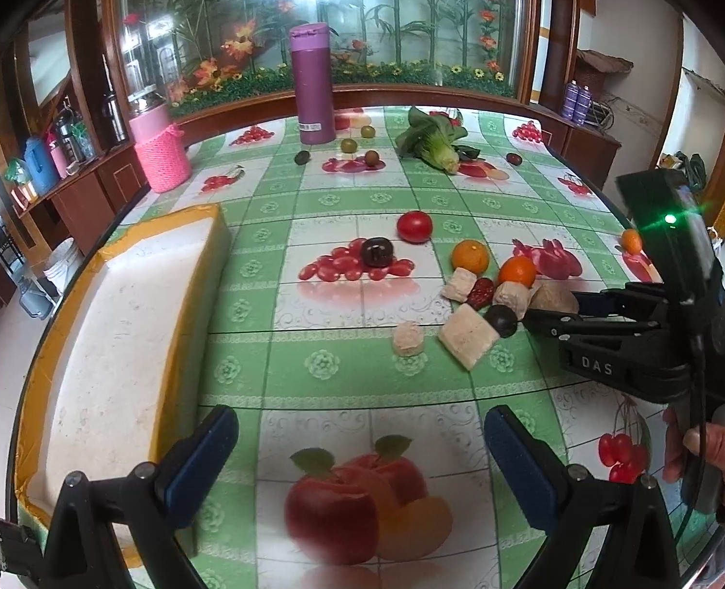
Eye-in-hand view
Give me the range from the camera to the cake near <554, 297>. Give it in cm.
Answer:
I'd estimate 18.9 cm.
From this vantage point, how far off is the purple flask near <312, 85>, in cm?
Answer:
The camera is 38.0 cm from the purple flask near <312, 85>.
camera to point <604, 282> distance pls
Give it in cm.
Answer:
Looks like 24.2 cm.
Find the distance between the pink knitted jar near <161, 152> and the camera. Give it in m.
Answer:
0.341 m or so.
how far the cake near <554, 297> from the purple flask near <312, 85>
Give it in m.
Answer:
That's roughly 0.442 m.
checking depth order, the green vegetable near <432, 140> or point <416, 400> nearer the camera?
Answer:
Point <416, 400>, it seems.
